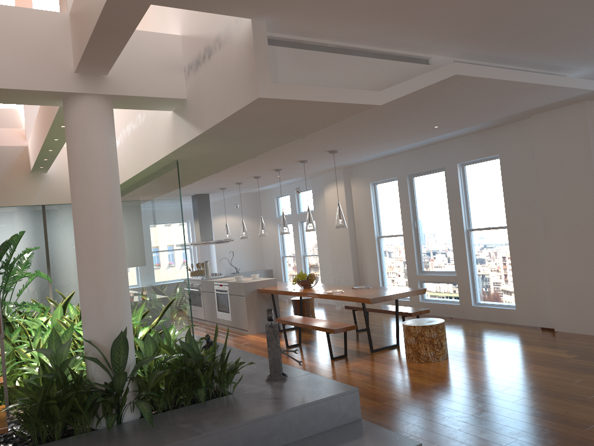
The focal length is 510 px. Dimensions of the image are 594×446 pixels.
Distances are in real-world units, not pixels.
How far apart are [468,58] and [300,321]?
12.9 ft

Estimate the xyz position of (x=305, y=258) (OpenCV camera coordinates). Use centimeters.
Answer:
(20, 80, 1168)

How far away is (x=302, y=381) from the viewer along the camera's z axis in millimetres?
3953

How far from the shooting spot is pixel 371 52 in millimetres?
3512

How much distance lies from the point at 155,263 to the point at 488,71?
3638 millimetres

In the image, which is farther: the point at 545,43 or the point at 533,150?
the point at 533,150

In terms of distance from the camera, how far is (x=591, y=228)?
5927 millimetres

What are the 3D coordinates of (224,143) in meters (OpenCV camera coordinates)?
(-0.57, -0.62, 4.03)

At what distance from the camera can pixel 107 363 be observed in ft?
11.1

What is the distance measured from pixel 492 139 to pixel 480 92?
3115 mm

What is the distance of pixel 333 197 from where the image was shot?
10.3 meters

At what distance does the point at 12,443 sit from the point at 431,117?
436 centimetres

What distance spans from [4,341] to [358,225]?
6.52m

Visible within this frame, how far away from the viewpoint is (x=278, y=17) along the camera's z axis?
2.87 metres

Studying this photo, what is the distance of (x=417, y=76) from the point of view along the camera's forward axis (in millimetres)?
3665

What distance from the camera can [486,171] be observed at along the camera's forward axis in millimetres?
7397

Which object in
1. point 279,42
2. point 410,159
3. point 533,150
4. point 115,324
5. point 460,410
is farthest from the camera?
point 410,159

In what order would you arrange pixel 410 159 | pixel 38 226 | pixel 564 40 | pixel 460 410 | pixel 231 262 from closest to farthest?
pixel 564 40 < pixel 460 410 < pixel 38 226 < pixel 410 159 < pixel 231 262

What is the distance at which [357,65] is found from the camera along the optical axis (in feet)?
11.1

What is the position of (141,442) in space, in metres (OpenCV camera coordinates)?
(-0.91, 1.29, 3.03)

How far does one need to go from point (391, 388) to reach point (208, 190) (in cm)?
600

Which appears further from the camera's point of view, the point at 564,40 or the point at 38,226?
the point at 38,226

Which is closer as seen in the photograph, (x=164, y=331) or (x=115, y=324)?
(x=115, y=324)
